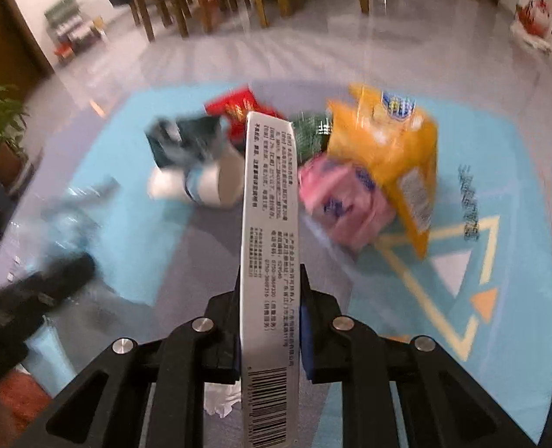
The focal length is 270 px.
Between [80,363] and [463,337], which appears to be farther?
[80,363]

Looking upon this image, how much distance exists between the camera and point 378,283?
203 millimetres

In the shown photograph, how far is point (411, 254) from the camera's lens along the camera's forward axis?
0.209 m

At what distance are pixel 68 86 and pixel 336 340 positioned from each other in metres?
2.432

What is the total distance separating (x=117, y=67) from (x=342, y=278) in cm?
185.3

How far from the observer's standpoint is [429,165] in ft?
0.558

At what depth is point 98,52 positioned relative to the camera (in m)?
1.694

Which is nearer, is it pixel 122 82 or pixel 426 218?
pixel 426 218

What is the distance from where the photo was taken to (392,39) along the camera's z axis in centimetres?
95.5

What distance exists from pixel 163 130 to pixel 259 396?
21.0 centimetres

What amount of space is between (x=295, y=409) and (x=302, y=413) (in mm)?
113

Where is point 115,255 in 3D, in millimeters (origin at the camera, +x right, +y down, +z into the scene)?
(-170, 35, 249)

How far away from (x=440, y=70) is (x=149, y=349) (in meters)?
1.209

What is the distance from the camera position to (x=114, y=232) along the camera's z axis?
26.2 cm

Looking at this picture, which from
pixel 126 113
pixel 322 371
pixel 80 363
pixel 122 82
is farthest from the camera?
pixel 122 82

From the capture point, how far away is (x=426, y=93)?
0.746 metres

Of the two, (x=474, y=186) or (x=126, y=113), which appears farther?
(x=126, y=113)

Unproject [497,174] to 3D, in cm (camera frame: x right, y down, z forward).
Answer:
(25.2, -5.1, 22.5)

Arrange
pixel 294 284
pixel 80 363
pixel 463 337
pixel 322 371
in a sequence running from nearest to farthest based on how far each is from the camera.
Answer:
1. pixel 322 371
2. pixel 294 284
3. pixel 463 337
4. pixel 80 363

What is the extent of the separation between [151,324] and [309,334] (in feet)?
0.620

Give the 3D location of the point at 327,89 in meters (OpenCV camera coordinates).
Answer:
(0.069, -0.177, 0.321)

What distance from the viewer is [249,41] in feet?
3.537

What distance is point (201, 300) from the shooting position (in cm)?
21.8
